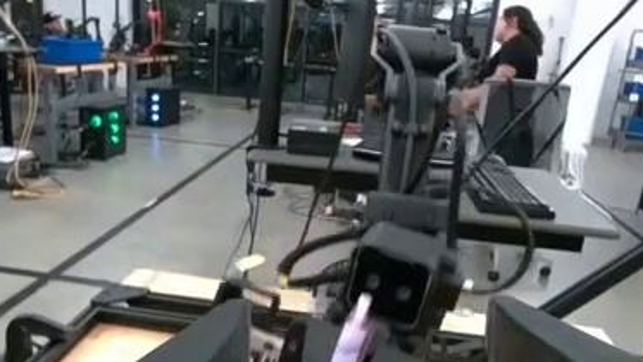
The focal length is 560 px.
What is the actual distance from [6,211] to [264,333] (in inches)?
147.13

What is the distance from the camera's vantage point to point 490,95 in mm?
2994

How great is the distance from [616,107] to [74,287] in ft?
15.72

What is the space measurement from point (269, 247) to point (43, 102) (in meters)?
2.56

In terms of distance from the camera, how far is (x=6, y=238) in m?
3.07

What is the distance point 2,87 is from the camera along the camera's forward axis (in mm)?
4178

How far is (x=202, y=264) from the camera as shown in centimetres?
296.7

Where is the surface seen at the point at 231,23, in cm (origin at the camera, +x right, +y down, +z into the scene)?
(-89.2, -155.4, 562.8)

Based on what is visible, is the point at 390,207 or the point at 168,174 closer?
the point at 390,207

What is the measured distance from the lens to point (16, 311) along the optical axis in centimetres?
234.4

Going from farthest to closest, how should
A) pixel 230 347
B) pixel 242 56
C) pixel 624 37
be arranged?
pixel 242 56 → pixel 624 37 → pixel 230 347

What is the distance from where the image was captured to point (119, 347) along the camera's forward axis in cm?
66.8

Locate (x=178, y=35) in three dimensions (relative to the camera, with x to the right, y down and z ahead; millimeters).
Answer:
(-1428, -1443, 5639)

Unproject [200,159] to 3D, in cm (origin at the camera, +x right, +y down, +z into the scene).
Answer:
(-111.4, -19.3, 515.6)

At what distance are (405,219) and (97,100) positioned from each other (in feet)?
16.69

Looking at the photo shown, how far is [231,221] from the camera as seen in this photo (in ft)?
11.95

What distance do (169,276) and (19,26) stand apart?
4.31m

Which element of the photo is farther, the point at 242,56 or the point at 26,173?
the point at 242,56

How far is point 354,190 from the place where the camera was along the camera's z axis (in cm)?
117.0

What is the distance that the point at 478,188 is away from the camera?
4.192ft

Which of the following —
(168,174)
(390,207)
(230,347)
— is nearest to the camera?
(230,347)

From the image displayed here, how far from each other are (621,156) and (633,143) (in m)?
0.20

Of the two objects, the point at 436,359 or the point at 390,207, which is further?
the point at 436,359
